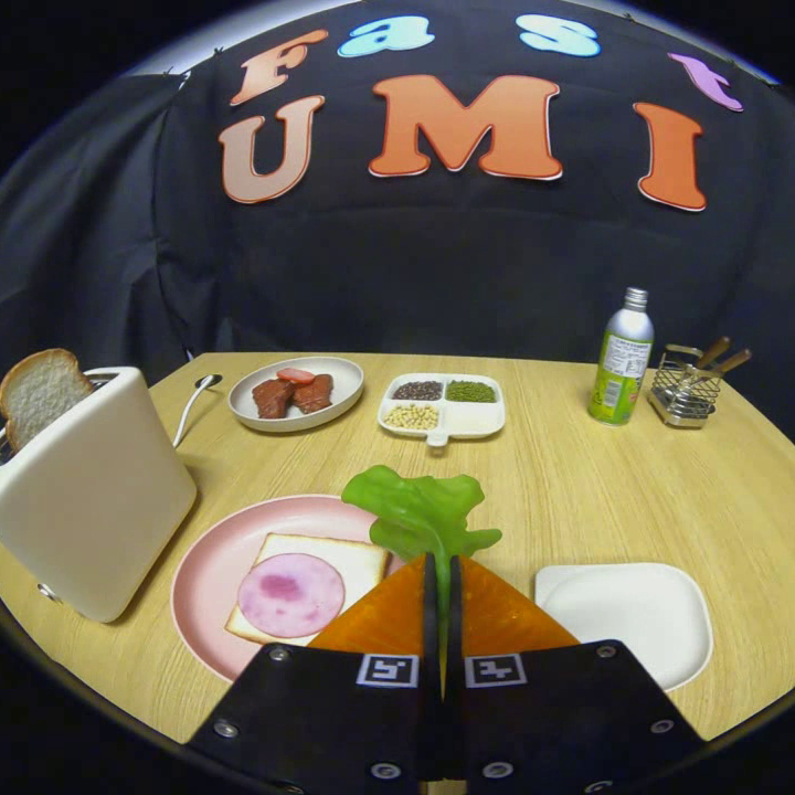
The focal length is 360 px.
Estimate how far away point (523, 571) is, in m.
0.268
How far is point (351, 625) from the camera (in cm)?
8.7
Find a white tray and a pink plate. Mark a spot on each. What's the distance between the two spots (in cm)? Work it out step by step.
White tray: at (472, 421), depth ≈ 46.7 cm
Pink plate: at (309, 515), depth ≈ 29.3 cm
Gap across the image ≈ 17.9 cm
Depth gap = 46.7 − 29.3 = 17.4 cm
Total distance = √(gap across the image² + depth gap²) = √(17.9² + 17.4²) = 25.0 cm
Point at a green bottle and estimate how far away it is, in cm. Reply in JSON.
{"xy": [628, 335], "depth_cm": 40.8}
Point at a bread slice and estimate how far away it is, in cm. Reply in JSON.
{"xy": [359, 559], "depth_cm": 25.0}
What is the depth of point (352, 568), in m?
0.241
